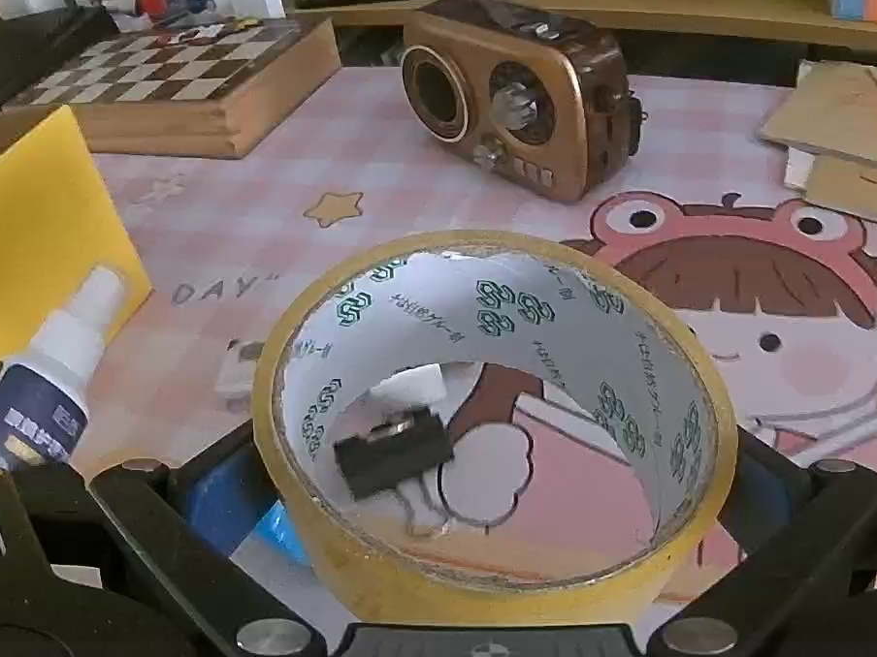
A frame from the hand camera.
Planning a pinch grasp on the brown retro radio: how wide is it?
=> 3.5 inches
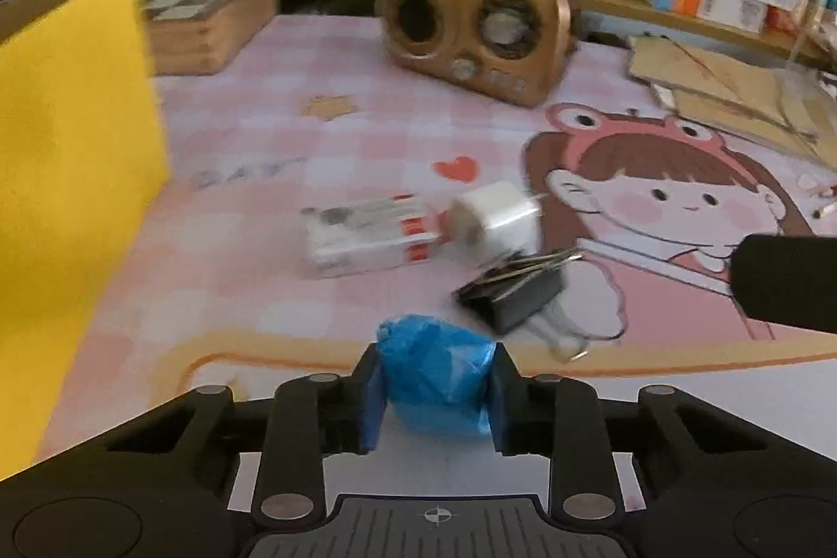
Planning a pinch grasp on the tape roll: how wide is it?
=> 1.6 inches
